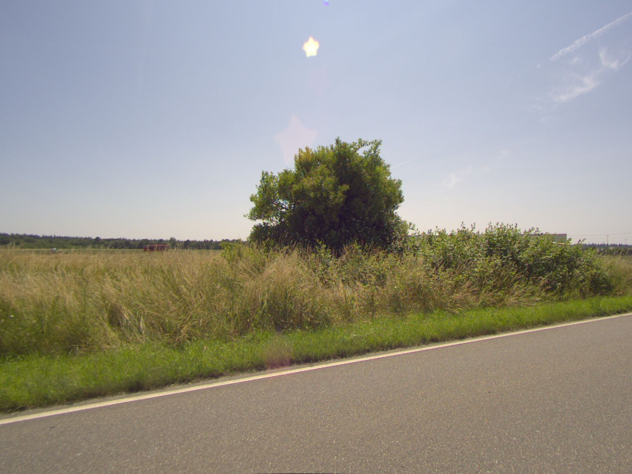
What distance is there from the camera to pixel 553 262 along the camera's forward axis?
13909 millimetres

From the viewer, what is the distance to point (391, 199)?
657 inches

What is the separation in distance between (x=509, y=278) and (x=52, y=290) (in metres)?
11.8

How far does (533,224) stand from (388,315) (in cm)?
933

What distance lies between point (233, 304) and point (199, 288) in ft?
2.57

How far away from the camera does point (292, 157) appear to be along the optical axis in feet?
56.0

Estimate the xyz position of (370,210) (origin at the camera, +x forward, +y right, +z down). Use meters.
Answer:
(14.91, 2.05, -0.97)

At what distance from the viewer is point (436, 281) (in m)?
10.2

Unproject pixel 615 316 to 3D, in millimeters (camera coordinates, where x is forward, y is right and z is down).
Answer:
(9207, 6894, 1761)

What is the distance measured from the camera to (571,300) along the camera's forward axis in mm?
10550

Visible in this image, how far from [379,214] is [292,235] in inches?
138

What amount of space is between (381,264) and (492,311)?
3.42 m

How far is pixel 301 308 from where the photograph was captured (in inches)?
301

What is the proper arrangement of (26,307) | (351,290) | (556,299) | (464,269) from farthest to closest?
(464,269)
(556,299)
(351,290)
(26,307)

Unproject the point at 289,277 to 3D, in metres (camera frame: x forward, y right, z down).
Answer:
(7.88, -0.54, 0.78)

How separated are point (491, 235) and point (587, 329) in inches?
213

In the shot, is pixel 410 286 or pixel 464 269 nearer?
pixel 410 286

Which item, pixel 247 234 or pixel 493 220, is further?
pixel 247 234

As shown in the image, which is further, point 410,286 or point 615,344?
point 410,286

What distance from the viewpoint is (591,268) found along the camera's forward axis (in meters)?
14.9

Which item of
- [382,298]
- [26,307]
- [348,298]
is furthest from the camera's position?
[382,298]

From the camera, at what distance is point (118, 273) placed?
343 inches

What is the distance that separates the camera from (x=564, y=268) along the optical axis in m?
15.0
